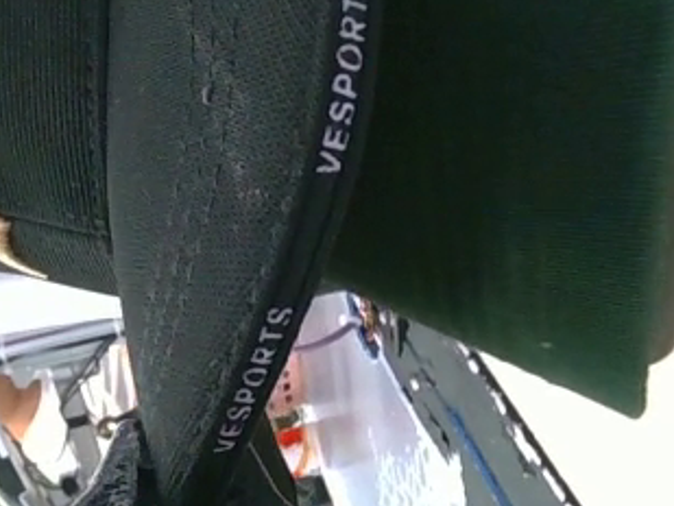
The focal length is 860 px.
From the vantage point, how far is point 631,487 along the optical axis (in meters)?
0.351

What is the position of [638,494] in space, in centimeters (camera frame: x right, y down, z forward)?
(11.7, 9.5, 34.8)

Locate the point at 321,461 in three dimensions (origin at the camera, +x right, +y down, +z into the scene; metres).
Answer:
(-0.021, 0.261, 1.063)

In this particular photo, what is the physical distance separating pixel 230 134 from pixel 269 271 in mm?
17

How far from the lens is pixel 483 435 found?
0.497 metres

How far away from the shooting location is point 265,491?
10.4cm

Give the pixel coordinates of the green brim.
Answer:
(526, 59)

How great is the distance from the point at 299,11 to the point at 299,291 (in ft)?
0.094

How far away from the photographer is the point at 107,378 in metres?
1.011

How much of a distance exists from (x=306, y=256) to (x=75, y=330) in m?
0.941

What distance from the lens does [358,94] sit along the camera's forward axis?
0.287 feet

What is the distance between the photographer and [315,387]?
1.015 m

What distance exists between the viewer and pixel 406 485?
684 mm

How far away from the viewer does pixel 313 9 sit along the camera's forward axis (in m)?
0.087

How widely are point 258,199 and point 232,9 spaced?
0.91 inches
